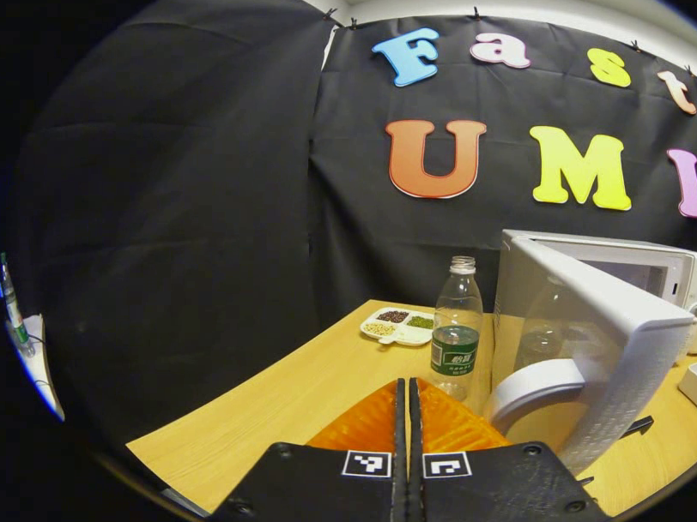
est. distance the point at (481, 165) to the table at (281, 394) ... 798 mm
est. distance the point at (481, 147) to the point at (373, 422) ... 835 mm
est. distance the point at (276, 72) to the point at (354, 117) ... 328 mm
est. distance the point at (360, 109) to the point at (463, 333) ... 831 mm
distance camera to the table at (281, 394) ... 348 mm
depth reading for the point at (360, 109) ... 777 mm
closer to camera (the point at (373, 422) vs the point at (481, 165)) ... the point at (373, 422)
